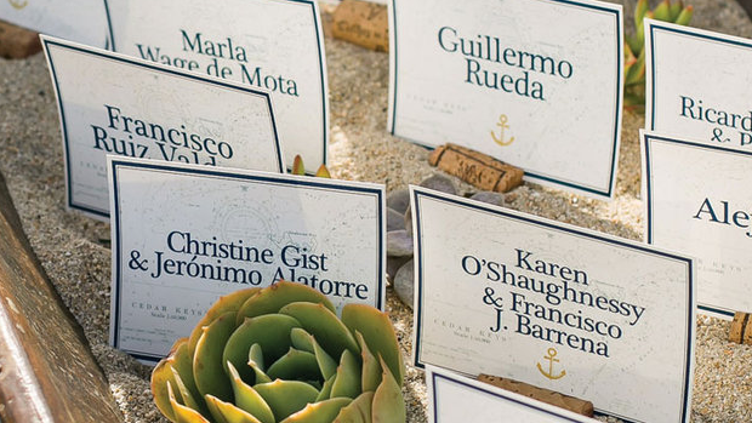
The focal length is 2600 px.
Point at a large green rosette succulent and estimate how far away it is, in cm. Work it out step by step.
Position in the image: (288, 388)
Endpoints: (153, 372), (404, 406)
Apparent span = sqrt((404 - 153)^2 + (406 - 372)^2) = 253 px
Real span: about 7.5 cm
Distance from the camera = focal length * real span / apparent span = 2600 * 7.5 / 253 = 77.1 cm
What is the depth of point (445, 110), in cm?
92.4
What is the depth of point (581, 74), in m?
0.884
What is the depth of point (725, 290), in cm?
84.5
